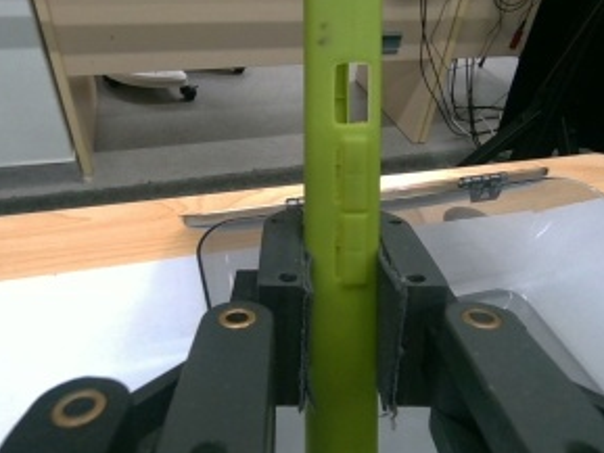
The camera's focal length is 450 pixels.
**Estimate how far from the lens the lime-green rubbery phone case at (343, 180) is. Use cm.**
Roughly 9 cm

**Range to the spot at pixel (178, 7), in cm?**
Roughly 117 cm

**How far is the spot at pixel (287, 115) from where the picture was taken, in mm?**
Roughly 1813 mm

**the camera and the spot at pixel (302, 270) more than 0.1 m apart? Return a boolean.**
False

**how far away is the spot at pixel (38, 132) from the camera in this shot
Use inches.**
Roughly 50 in

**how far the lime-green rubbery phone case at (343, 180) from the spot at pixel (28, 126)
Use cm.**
Roughly 142 cm

